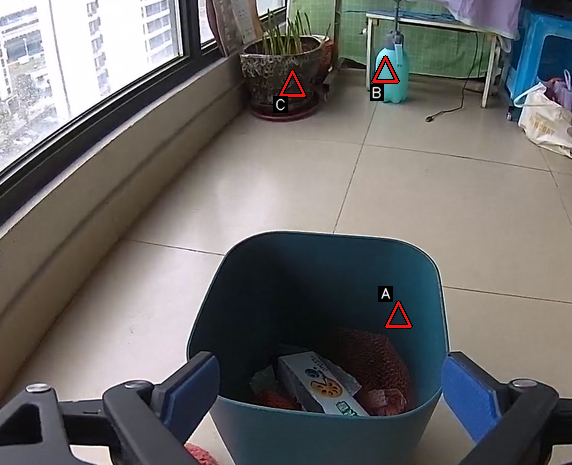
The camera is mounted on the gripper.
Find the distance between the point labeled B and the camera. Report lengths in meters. About 1.51 m.
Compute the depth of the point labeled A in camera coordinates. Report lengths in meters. It's roughly 0.49 m from the lens.
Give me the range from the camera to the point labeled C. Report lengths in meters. Looks like 1.39 m.
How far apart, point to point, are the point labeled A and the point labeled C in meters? The distance is about 1.07 m.
